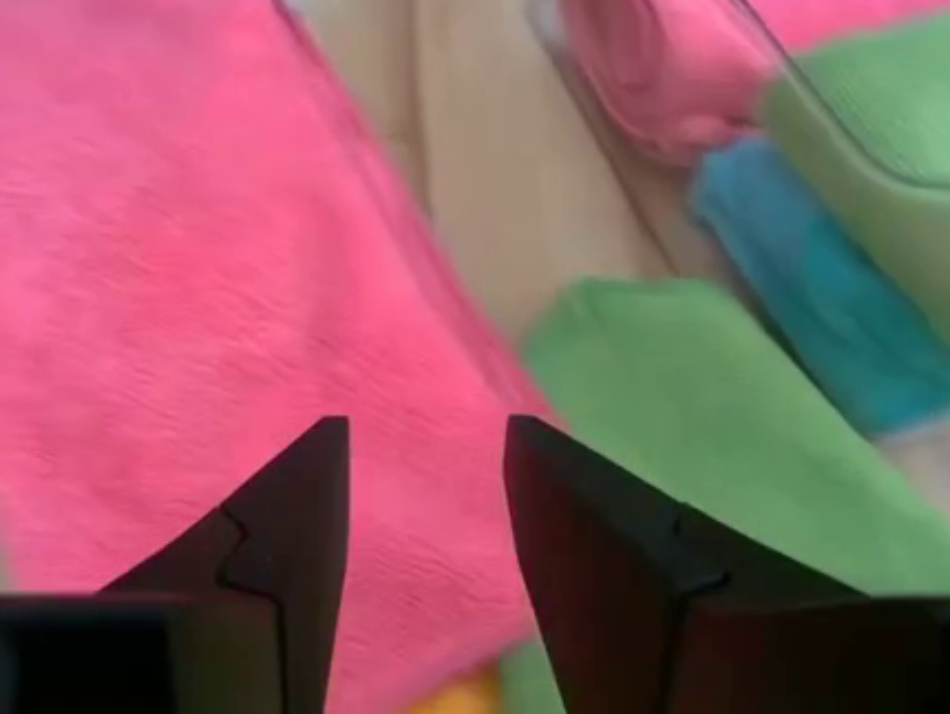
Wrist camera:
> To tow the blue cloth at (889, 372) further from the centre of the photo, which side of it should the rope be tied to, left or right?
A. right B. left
A. right
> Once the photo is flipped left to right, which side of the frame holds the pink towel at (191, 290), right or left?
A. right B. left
A. right
